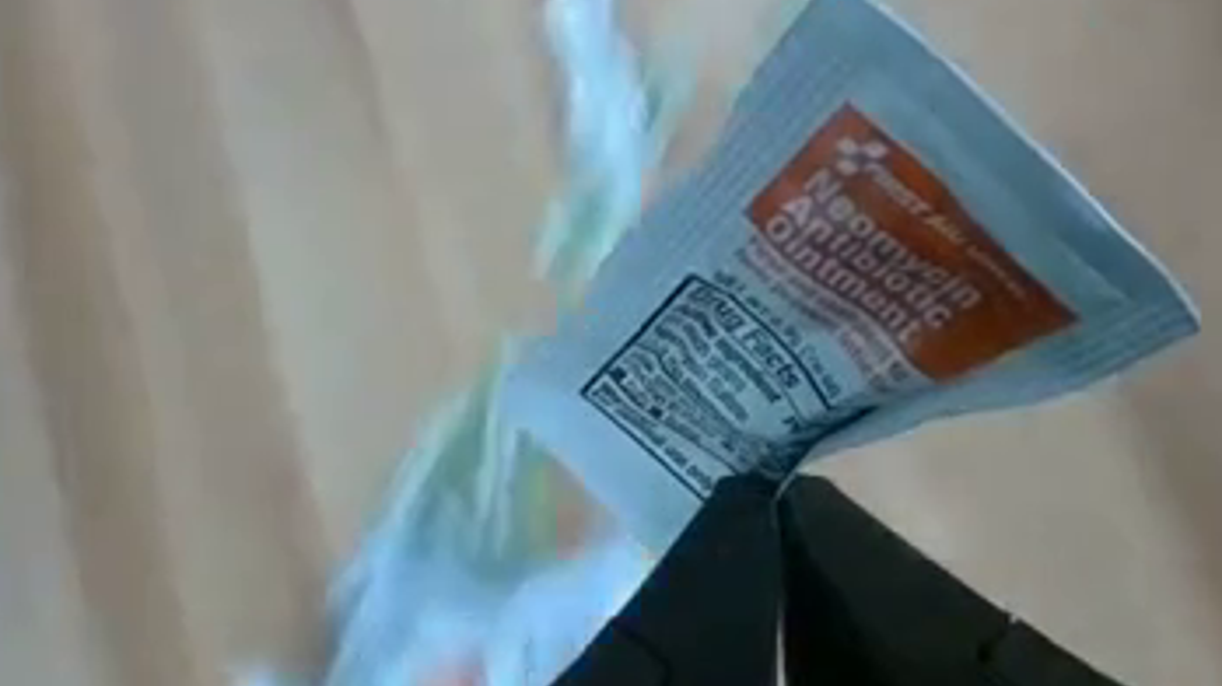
[request] How big is the orange label along its longest side?
[reply] ~24mm.
[request] How far should the jaws open to grab the orange label?
[reply] ~11mm.
[request] How far is it from the orange label at pixel (856,211) over to the packet at pixel (880,281)?
[reply] ~6mm.
